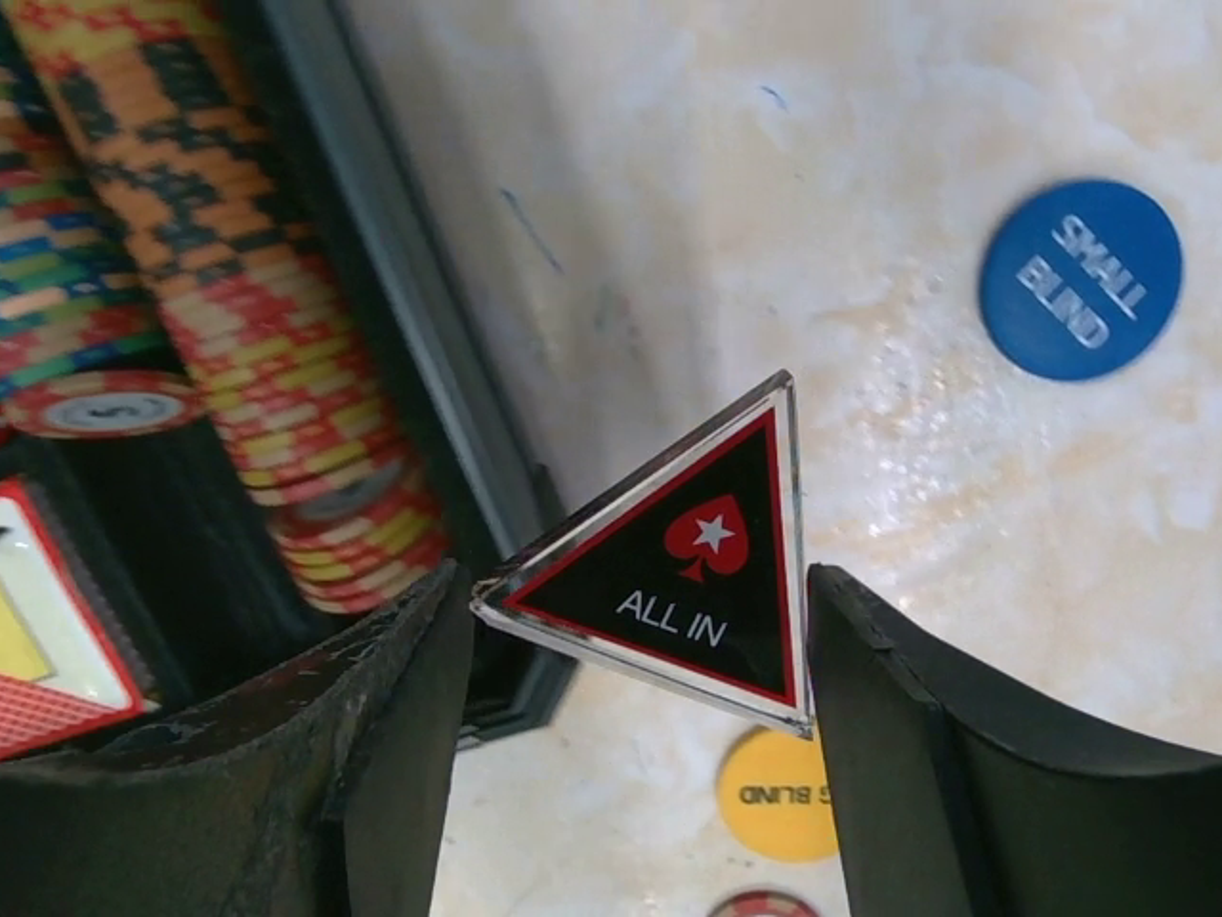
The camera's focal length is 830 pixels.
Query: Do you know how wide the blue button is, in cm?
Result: About 4.9 centimetres across.
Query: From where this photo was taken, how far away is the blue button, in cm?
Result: It's 20.1 centimetres away.
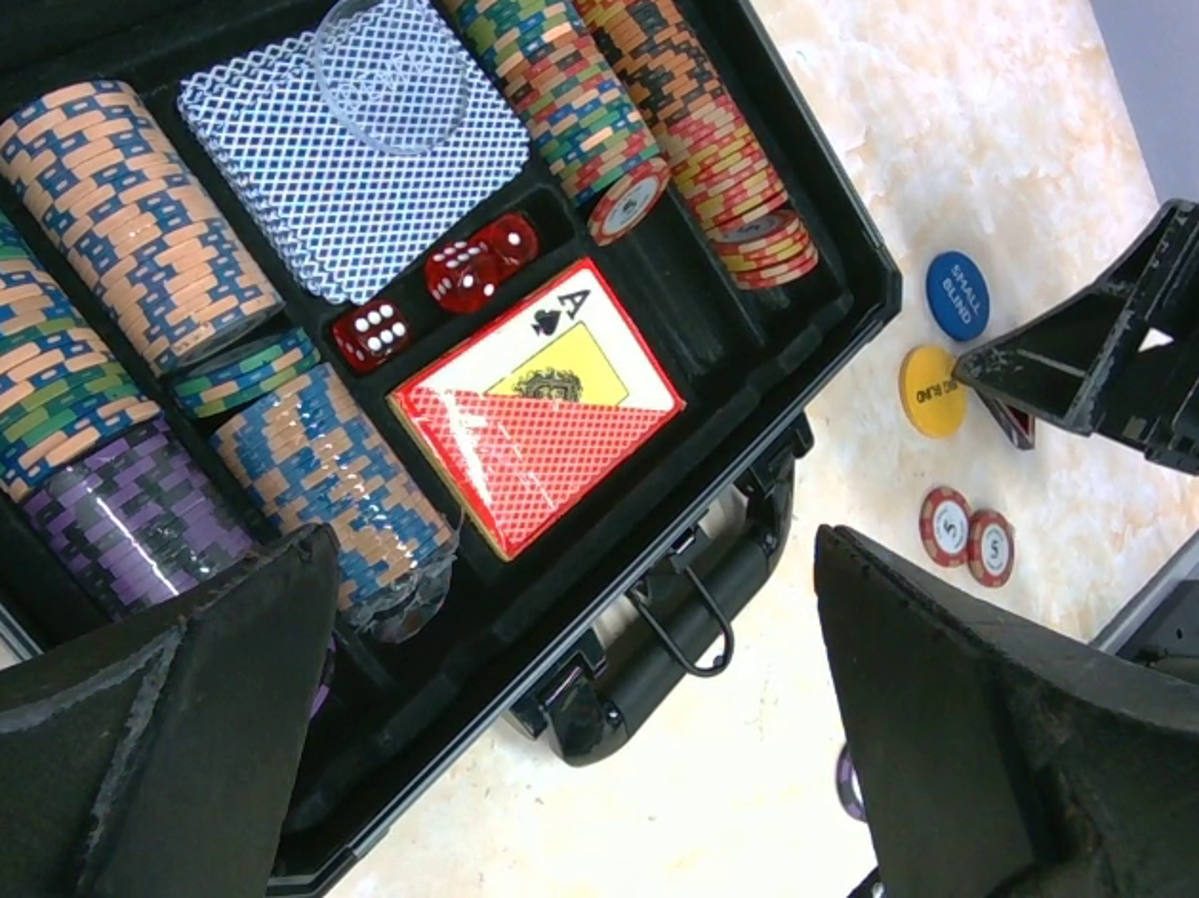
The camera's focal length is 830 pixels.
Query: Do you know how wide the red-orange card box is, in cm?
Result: About 6.5 centimetres across.
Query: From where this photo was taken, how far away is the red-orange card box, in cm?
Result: It's 27.4 centimetres away.
